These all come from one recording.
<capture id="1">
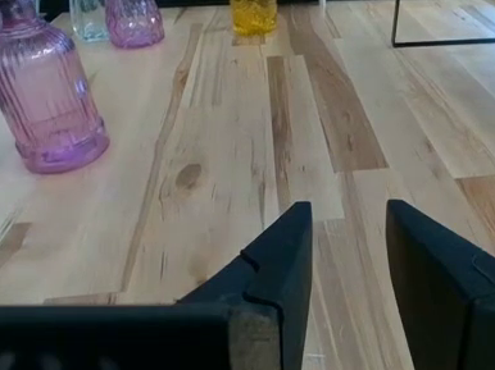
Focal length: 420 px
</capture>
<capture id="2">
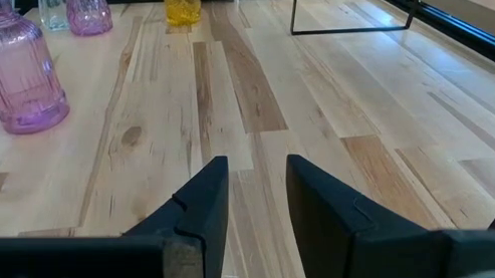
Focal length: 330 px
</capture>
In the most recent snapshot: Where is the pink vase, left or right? Left
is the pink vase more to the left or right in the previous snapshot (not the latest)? Left
